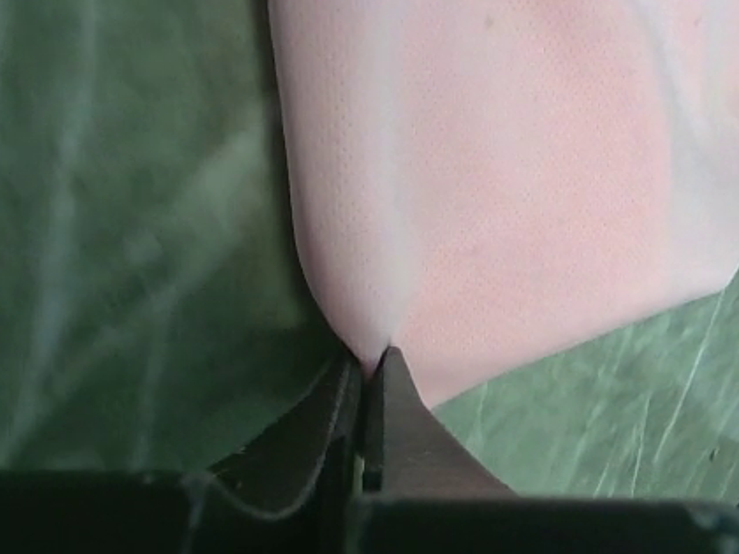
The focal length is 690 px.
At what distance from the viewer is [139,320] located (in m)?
0.122

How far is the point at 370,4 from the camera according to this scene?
0.125m

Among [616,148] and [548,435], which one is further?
[548,435]

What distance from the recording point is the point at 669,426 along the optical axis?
309mm

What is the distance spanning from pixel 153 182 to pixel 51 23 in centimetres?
2.8

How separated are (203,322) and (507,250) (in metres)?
0.079

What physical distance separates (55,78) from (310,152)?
4.4 cm

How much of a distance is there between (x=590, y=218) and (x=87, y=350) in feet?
0.435

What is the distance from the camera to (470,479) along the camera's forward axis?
0.111ft

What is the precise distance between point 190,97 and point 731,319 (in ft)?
0.950

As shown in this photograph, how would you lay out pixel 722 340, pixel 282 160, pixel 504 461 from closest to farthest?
1. pixel 282 160
2. pixel 504 461
3. pixel 722 340

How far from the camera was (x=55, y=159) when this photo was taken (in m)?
0.105

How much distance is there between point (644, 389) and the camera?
27.7 centimetres

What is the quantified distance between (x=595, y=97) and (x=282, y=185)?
9.0 cm

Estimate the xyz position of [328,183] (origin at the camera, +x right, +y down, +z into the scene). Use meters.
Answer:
(-0.008, -0.018, 0.130)

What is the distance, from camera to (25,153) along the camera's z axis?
4.01 inches

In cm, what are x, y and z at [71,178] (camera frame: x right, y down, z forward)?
(-4.6, -1.5, 10.7)

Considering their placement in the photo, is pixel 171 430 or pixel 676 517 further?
pixel 171 430

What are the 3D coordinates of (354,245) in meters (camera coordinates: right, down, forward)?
(-0.003, -0.006, 0.137)

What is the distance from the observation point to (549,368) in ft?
0.724

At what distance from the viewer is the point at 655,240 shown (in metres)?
0.208

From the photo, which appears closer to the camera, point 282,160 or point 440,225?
point 282,160

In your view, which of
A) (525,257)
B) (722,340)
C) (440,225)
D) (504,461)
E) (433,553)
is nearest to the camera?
(433,553)
